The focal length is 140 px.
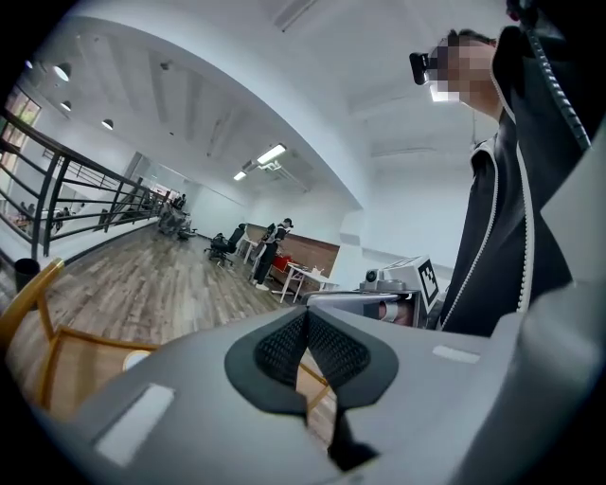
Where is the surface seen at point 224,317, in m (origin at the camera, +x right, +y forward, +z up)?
(-0.916, 1.388, -0.931)

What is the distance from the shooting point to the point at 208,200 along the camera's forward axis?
193.11 inches

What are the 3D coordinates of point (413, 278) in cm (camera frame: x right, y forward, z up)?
(13.0, 14.3, -5.0)

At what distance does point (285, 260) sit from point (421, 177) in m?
2.977

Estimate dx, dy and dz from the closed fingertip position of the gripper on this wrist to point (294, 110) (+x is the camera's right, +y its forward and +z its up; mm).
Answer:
(-108, 1092, 1384)

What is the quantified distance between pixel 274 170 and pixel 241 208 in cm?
290.4

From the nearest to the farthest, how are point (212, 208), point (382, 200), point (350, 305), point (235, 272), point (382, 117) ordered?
1. point (350, 305)
2. point (382, 117)
3. point (382, 200)
4. point (235, 272)
5. point (212, 208)

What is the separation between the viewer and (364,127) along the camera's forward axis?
77.76 inches

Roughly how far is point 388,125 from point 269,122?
1864 millimetres

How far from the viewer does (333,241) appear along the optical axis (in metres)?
2.919

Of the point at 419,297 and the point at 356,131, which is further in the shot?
the point at 356,131

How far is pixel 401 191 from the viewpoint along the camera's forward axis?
214.6 cm

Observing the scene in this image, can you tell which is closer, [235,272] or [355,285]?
[355,285]

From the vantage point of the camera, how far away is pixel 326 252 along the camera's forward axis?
10.036 ft

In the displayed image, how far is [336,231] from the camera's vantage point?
2.938 meters

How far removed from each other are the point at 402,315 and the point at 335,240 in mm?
2796

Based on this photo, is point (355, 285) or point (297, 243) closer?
point (355, 285)

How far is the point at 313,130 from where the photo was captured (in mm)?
1406

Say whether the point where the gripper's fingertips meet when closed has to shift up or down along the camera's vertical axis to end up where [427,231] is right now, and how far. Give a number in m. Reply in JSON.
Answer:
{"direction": "up", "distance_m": 0.133}

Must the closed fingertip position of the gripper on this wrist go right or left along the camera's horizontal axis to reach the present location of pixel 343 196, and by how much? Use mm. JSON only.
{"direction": "right", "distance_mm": 629}

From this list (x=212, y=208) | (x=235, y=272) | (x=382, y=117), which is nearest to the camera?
(x=382, y=117)

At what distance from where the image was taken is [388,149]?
2079 millimetres

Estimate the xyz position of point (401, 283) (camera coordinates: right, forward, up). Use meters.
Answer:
(0.119, 0.149, -0.057)

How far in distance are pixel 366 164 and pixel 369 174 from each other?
0.211m

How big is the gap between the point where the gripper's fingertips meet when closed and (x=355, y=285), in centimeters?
243.5

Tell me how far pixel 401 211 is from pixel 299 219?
2501mm

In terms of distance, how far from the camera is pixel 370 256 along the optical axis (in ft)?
7.673
